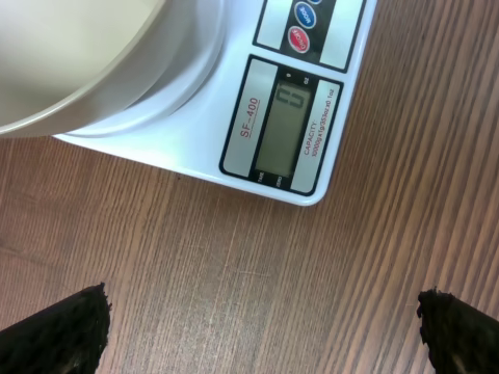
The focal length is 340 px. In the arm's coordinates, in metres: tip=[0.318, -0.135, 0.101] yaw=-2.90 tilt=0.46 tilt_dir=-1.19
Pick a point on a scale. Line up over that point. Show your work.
Scale: at (236, 123)
Going straight down, the gripper lands at: (284, 243)
Offset right in the image ≈ -0.026 m
Offset up in the image ≈ 0.069 m
Image right, in the arm's axes = (cos(yaw), sin(yaw)) = (cos(-2.90), sin(-2.90)) = (-0.971, -0.239)
Image up, in the arm's axes = (-sin(yaw), cos(yaw)) = (0.239, -0.971)
Move = offset right × image right + offset up × image up = -0.026 × (-0.971, -0.239) + 0.069 × (0.239, -0.971) = (0.042, -0.061) m
Target = tip + move = (0.318, -0.135) + (0.042, -0.061) = (0.360, -0.196) m
Distance to move = √(0.042² + (-0.061)²) = 0.074 m
Already lined up (within 0.02 m)? 0.074 ≥ 0.02, so no
